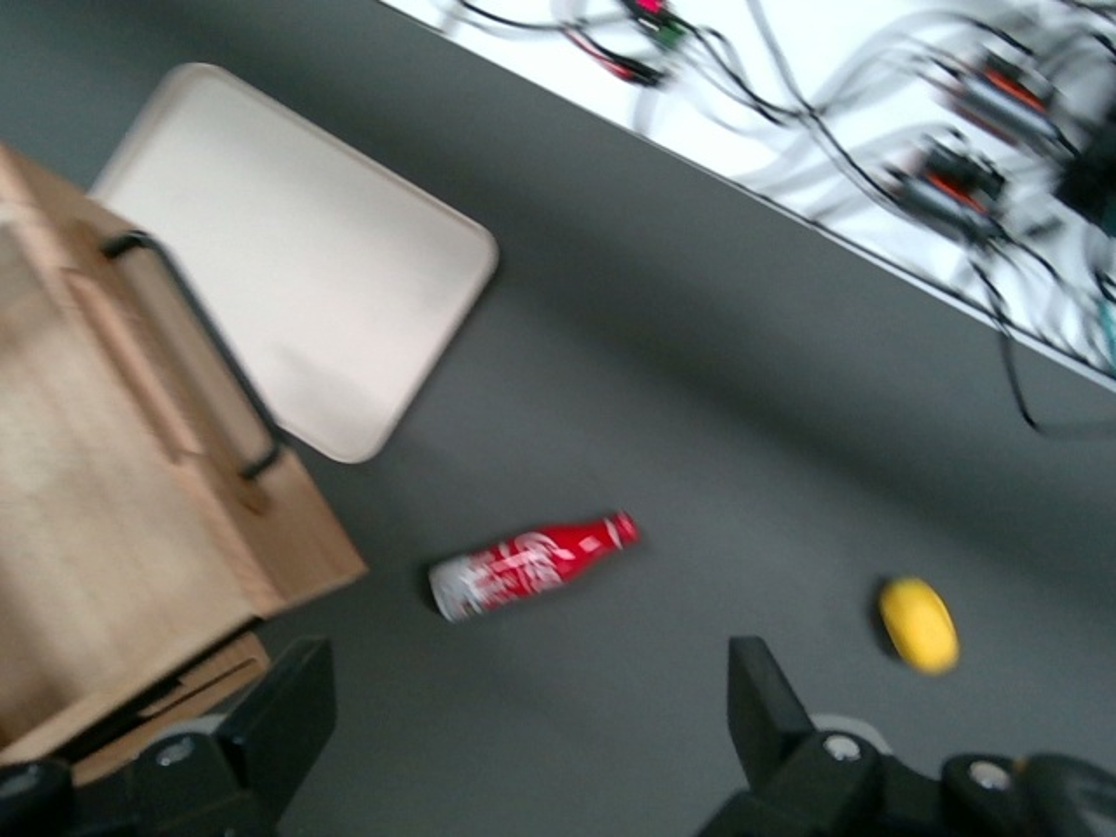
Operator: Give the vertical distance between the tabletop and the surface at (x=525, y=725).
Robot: 0.0 centimeters.
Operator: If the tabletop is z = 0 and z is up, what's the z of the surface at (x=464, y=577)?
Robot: 3.6 centimeters.
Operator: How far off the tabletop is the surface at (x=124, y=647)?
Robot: 24.2 centimeters.
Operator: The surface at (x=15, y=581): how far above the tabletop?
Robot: 22.6 centimeters.
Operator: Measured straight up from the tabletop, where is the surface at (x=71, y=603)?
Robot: 23.2 centimeters.
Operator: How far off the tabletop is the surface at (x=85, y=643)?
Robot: 23.5 centimeters.
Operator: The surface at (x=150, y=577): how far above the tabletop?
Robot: 24.3 centimeters.
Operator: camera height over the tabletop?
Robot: 65.3 centimeters.
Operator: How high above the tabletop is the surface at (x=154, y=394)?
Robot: 34.7 centimeters.
